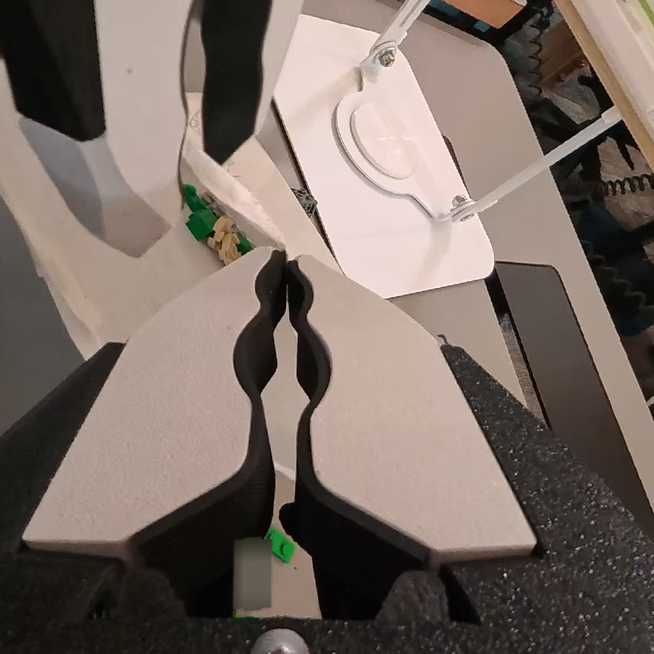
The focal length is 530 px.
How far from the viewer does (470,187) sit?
44.9 centimetres

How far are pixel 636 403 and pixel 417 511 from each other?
49.1 centimetres

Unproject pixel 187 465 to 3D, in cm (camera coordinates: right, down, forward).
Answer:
(-1.9, 1.9, 7.3)

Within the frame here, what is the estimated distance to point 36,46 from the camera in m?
0.06

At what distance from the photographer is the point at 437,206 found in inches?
15.73

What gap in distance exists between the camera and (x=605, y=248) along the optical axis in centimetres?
193.3

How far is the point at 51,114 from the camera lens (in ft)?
0.23

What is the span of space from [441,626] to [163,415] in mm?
47

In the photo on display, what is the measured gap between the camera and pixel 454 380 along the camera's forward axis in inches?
3.55

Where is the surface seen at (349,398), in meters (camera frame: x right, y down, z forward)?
(0.003, 0.011, 0.085)

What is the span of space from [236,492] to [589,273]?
1.731 feet

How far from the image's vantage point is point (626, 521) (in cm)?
7.1

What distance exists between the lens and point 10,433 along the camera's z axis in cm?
7.5

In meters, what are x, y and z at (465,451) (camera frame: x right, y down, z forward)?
(0.019, 0.018, 0.078)

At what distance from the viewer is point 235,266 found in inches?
4.56
